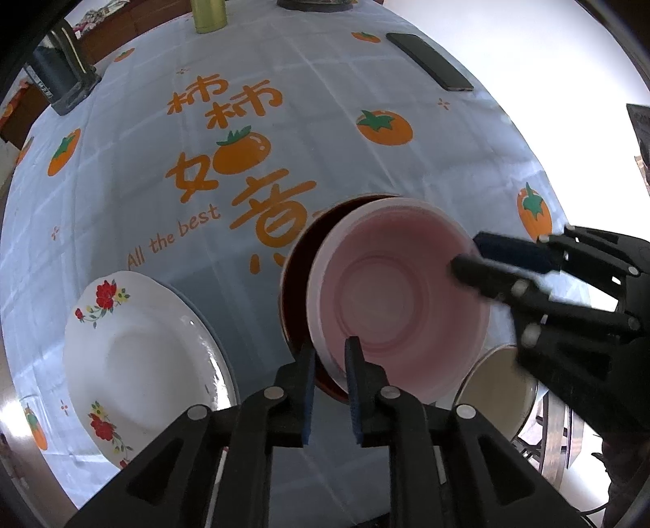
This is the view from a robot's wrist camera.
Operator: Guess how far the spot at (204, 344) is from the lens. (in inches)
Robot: 5 inches.
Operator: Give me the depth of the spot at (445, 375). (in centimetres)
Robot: 14 centimetres.
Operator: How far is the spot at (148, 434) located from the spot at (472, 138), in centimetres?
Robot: 47 centimetres.
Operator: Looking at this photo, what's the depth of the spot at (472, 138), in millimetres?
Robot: 240 millimetres.
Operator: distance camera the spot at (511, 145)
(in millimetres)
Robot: 252 millimetres.
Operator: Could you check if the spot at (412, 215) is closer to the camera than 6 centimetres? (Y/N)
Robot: N.
